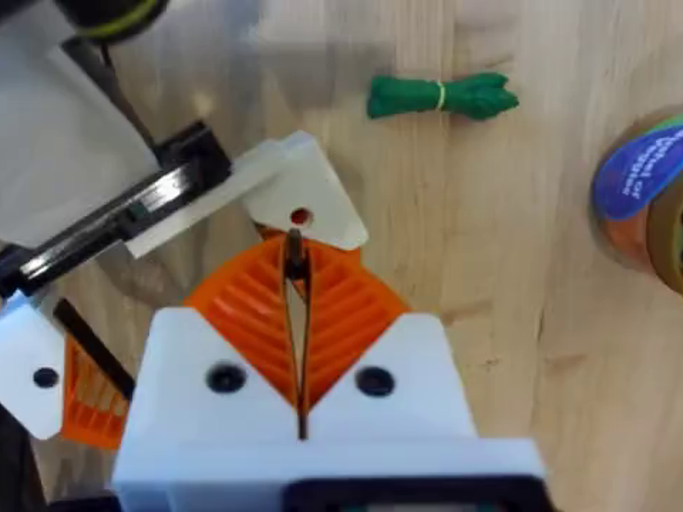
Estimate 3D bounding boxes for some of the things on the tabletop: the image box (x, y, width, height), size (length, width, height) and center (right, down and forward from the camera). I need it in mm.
1. green cloth bundle: [367, 73, 152, 48], [100, 31, 30], [68, -113, 378] mm

